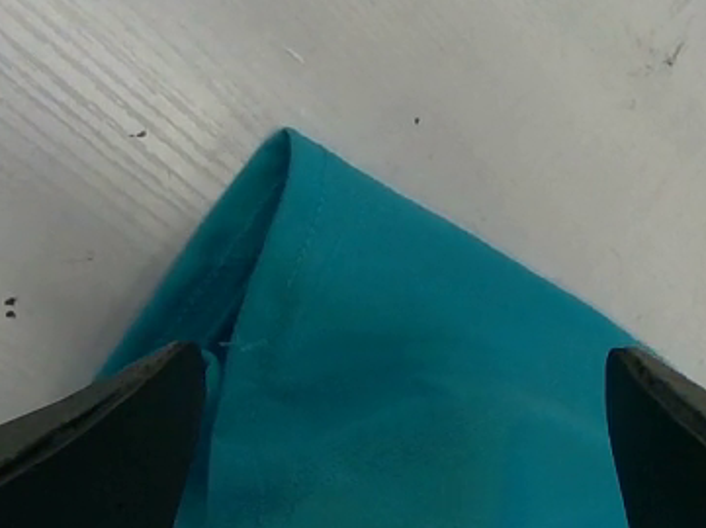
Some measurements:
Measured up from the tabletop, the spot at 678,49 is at 0.0 centimetres.
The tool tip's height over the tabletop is 7.0 centimetres.
